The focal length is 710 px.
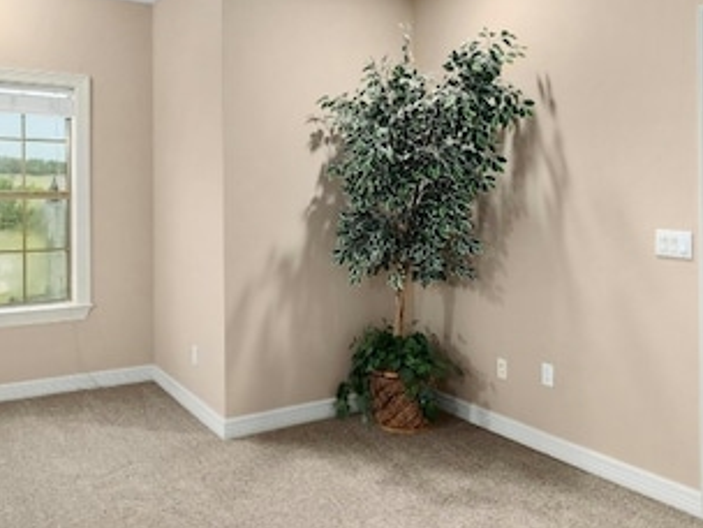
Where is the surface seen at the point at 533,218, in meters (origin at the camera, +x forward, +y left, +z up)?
(3.73, -0.94, 0.24)

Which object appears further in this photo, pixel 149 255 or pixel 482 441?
pixel 149 255

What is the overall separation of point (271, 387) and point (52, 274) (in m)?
1.83

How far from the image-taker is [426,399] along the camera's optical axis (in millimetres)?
4095

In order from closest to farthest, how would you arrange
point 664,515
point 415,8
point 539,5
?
point 664,515, point 539,5, point 415,8

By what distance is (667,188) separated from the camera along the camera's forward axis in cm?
310

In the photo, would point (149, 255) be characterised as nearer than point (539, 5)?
No

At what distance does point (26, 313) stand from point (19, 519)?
6.29ft

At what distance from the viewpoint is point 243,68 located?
3.90 meters

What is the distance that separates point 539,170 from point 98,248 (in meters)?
2.95

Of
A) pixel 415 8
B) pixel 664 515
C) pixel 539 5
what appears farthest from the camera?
pixel 415 8

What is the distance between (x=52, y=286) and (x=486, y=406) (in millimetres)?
2972

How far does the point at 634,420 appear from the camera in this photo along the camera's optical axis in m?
3.30

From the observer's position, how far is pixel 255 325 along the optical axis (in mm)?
4033

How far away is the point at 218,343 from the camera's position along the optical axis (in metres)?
4.01

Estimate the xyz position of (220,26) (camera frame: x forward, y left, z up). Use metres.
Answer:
(3.83, 0.72, 1.31)

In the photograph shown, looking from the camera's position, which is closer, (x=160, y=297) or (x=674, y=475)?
(x=674, y=475)

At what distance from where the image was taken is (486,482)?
3377mm

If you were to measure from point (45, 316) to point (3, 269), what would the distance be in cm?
41

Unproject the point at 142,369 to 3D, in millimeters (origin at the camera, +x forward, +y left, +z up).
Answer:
(5003, 1491, -741)

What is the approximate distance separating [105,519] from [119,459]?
2.18 ft

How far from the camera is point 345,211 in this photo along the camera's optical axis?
4.07 meters

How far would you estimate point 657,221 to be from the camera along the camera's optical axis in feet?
10.3
